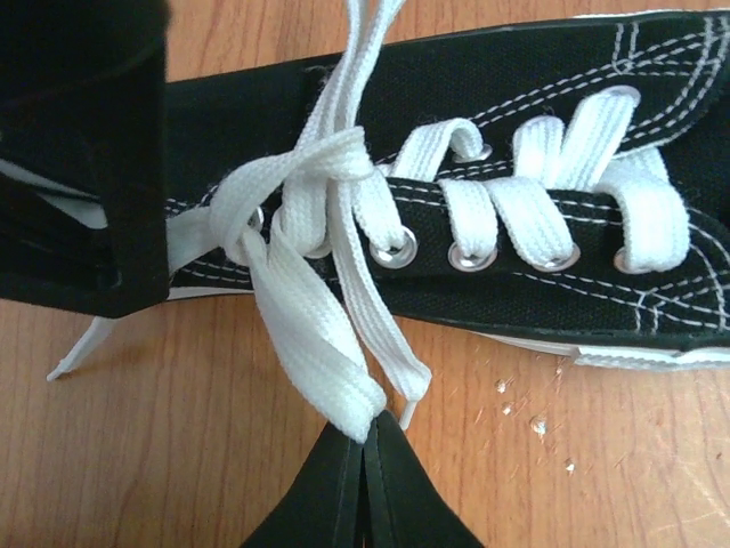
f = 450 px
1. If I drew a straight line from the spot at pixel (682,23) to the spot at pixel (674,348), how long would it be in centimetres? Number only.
6.4
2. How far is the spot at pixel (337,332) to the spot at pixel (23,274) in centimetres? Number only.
5.7
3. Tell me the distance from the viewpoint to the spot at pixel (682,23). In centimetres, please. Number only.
8.6
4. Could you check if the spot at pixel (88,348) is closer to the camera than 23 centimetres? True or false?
true
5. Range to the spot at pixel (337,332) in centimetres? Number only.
8.7
